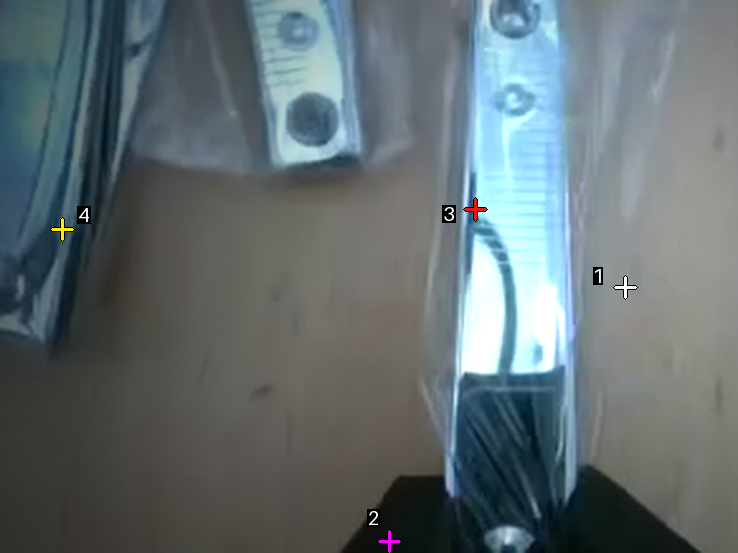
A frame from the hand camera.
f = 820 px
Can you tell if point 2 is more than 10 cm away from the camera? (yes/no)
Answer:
No.
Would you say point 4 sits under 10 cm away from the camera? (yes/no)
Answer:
Yes.
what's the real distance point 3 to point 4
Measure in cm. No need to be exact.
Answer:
Between point 3 and point 4, the distance is 4 cm.
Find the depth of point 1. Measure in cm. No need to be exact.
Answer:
From the lens, point 1 is about 9 cm away.
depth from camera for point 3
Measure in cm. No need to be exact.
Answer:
From the lens, point 3 is about 9 cm away.
